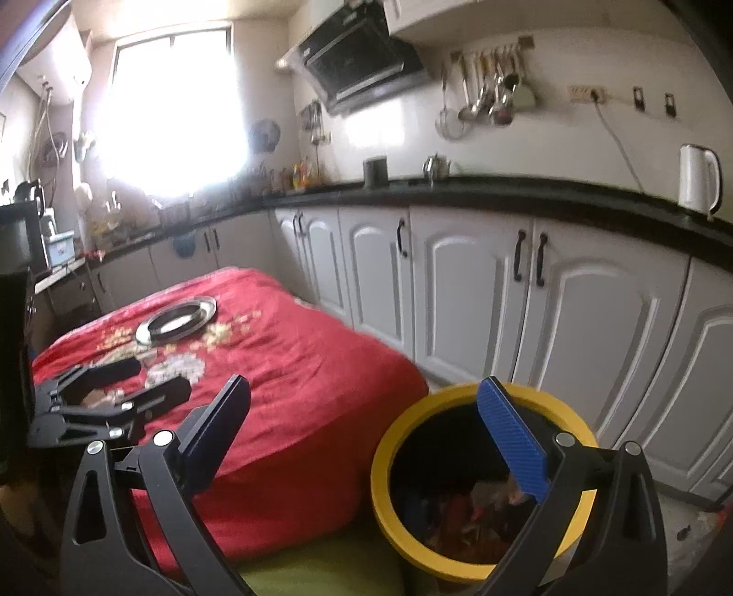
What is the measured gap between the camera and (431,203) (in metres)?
0.749

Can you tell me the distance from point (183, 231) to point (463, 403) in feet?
5.712

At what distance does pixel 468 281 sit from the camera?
0.756 m

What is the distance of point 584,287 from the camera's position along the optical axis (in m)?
0.482

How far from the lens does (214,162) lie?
183.6 centimetres

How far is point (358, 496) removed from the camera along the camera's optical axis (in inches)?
10.04

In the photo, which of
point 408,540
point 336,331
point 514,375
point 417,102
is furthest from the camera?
point 417,102

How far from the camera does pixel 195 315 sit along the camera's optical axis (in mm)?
490

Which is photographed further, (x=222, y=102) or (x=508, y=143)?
(x=222, y=102)

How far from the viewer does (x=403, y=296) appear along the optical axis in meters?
1.004

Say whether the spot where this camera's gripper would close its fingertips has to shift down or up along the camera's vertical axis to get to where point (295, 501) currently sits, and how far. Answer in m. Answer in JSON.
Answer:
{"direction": "down", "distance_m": 0.154}

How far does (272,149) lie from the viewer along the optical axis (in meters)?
2.087

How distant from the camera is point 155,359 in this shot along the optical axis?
381 mm

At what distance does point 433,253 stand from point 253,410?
0.688m

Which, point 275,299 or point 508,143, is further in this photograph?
point 508,143

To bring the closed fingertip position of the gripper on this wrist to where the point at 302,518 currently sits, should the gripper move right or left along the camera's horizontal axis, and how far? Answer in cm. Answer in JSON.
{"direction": "left", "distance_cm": 6.0}

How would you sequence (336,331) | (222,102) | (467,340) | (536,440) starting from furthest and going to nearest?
(222,102) > (467,340) > (336,331) > (536,440)

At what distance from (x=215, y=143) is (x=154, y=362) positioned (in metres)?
2.161

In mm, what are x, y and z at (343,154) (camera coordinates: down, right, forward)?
(-1069, -149, 1844)

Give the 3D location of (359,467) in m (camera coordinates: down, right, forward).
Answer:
(0.183, -0.005, 0.272)

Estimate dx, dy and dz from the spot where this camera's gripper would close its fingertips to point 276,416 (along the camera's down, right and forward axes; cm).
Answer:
(8.9, -9.6, 14.9)

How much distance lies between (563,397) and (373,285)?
31.73 inches

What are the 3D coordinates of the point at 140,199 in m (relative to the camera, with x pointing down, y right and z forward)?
(-0.764, -1.678, 1.507)

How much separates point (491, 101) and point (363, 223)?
2.696 ft

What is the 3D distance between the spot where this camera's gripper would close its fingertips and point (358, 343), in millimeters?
272

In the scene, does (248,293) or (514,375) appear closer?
(248,293)

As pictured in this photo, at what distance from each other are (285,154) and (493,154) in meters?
1.808
